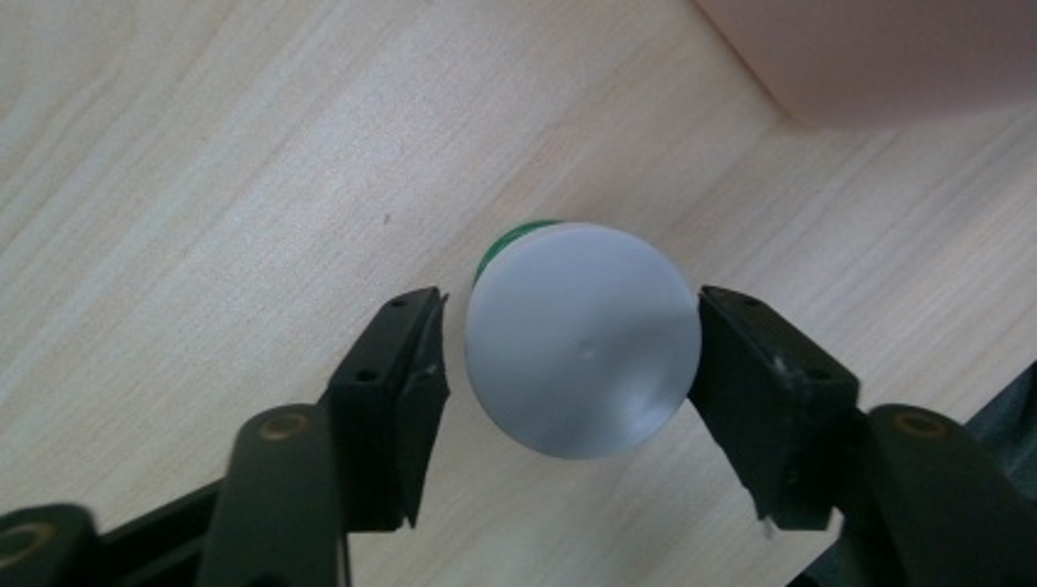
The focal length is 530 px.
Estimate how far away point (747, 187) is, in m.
0.144
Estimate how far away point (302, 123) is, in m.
0.130
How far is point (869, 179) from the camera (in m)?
0.146
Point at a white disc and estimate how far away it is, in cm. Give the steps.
Location: (585, 328)
Endpoints: (468, 339), (700, 339)
Apparent size = 700 - 468 = 232 px
Real size ≈ 3.7 cm
Distance from the camera = focal length * real size / apparent size = 530 * 3.7 / 232 = 8.5 cm
